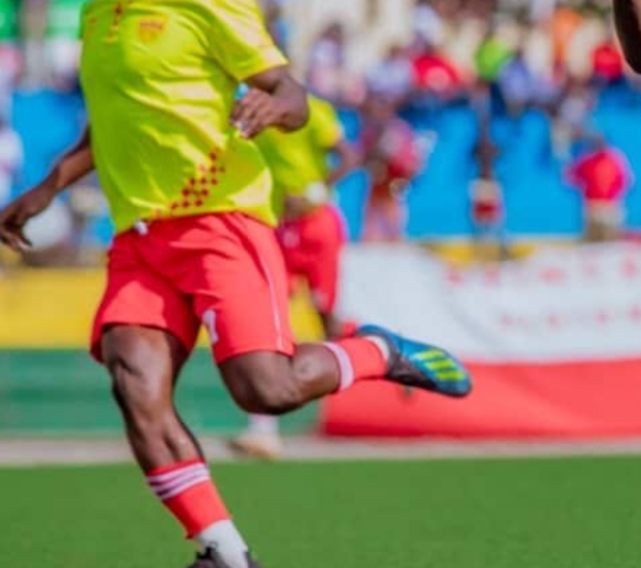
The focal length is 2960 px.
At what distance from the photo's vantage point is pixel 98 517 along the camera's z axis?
12.4m

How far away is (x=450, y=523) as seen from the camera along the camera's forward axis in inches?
461

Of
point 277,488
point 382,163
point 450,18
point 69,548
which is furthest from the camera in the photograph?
point 450,18

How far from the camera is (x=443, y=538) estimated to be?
1101 centimetres

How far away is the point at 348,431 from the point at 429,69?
11787 mm

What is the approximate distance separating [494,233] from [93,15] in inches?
701

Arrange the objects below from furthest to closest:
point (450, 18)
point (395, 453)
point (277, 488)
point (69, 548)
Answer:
point (450, 18) → point (395, 453) → point (277, 488) → point (69, 548)

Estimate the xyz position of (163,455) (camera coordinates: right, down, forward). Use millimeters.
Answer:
(-462, 505, 8793)

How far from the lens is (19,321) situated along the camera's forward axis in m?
19.8

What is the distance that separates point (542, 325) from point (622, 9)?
10658 mm

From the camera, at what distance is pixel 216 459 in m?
16.7

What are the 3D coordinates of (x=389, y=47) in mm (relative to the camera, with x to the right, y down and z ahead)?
(749, -2563, 32006)

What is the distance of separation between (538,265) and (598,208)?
25.8ft

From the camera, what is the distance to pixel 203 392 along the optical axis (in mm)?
19446

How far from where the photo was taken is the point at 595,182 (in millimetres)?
26324

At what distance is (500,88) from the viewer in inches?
1133

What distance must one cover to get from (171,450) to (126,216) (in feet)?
2.37

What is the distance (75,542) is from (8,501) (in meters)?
2.36

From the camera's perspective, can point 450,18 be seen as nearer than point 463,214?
No

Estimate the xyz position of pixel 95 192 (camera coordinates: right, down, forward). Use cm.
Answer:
(-202, -82, 2667)

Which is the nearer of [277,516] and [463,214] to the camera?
[277,516]

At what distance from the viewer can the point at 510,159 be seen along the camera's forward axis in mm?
27846
